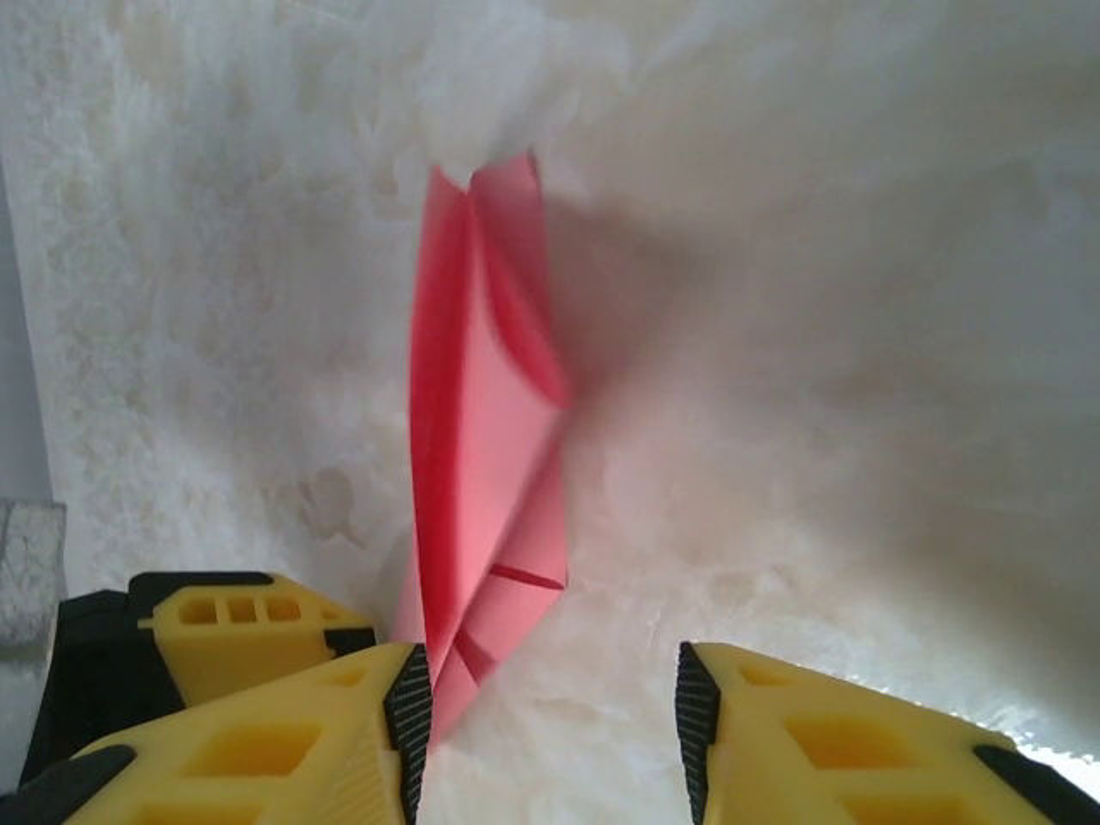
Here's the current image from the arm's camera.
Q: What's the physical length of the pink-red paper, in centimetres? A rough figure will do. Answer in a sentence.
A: Tip to tip, the pink-red paper measures about 14 cm.
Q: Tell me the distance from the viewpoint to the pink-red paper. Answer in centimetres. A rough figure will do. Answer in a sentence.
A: From the viewpoint of this photo, the pink-red paper is 16 cm away.
